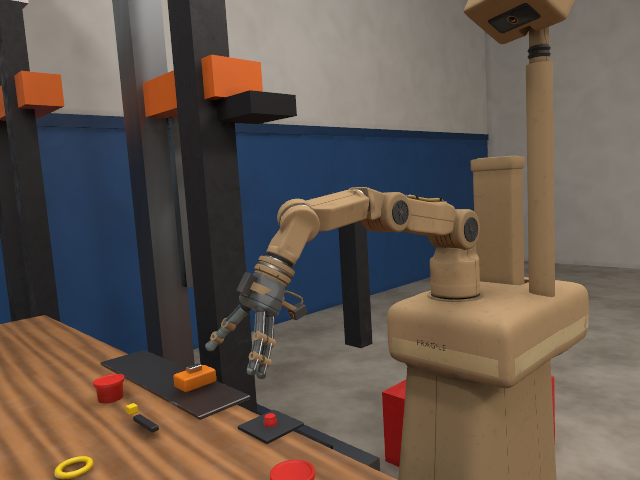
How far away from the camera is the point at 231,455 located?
0.96 m

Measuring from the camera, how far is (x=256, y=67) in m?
2.00

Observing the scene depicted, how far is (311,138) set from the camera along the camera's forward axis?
17.129ft

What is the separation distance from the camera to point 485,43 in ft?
25.09

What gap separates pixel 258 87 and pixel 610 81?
619.8cm

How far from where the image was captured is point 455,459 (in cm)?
104.6

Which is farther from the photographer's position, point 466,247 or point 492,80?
point 492,80

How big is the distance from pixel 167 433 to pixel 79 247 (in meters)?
2.98

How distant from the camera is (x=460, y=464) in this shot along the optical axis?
103.7 cm

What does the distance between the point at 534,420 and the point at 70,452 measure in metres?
0.99

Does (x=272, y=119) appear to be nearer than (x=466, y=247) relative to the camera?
No

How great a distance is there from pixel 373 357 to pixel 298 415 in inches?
41.58

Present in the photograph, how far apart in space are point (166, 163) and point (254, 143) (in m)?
2.42

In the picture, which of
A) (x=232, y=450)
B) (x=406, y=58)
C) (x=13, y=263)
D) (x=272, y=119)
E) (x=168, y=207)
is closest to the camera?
(x=232, y=450)

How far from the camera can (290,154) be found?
16.502 feet

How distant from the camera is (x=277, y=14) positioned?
4.85m

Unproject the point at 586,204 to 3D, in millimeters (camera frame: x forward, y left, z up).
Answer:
(6906, -3653, 487)

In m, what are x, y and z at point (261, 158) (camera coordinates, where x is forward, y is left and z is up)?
(4.780, 0.555, 0.773)

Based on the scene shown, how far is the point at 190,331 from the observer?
8.148 feet

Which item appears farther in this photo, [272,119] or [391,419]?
[391,419]

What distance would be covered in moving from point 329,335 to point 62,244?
228.1 centimetres

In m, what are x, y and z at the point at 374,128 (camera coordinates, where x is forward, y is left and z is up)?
(5.918, -0.640, 1.310)

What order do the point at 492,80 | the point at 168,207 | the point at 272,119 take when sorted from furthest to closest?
the point at 492,80
the point at 168,207
the point at 272,119
